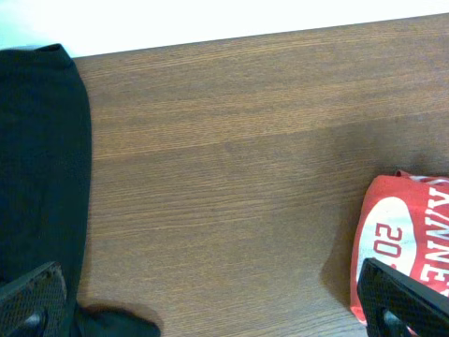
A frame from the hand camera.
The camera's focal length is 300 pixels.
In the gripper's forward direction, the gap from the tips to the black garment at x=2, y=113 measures 31.5 centimetres.
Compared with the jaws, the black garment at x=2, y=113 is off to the left.
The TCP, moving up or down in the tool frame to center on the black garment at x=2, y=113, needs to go 3.7 centimetres down.
